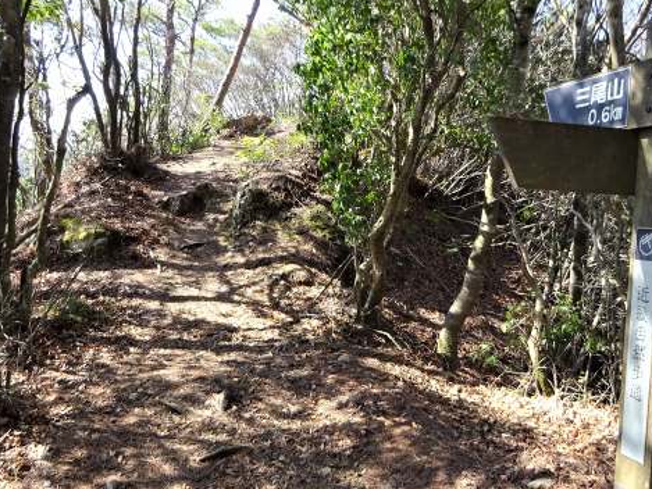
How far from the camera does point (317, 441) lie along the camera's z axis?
4.32 meters

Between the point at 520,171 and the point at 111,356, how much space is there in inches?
180

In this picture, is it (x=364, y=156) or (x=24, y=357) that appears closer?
(x=24, y=357)

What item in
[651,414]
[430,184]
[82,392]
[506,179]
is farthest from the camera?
[430,184]

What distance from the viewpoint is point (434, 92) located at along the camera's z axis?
5.68 metres

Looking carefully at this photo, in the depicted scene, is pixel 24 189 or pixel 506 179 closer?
pixel 506 179

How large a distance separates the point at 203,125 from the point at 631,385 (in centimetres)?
1590

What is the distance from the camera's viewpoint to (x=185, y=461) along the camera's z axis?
161 inches

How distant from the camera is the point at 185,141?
53.3 feet

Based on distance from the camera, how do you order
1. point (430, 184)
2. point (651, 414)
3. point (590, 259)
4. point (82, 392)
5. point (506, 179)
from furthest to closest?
point (430, 184)
point (506, 179)
point (590, 259)
point (82, 392)
point (651, 414)

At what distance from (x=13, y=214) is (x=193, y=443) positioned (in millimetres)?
3167

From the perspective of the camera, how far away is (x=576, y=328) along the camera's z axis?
5.96 m

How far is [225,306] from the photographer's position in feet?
23.5

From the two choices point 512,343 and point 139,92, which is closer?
point 512,343

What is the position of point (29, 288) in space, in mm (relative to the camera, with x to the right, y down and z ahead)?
(-3040, 450, 5904)

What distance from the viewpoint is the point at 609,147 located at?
9.44 ft

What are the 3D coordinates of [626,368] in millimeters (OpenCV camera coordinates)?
(1509, 626, 2897)

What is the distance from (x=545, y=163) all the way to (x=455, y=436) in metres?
2.47

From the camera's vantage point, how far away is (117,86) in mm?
12405

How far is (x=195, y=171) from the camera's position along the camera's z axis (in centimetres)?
1341

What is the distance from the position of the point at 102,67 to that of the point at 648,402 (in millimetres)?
12140

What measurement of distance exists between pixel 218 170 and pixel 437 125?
335 inches

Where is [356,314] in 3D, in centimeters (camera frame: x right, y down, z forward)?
(36, 82, 675)
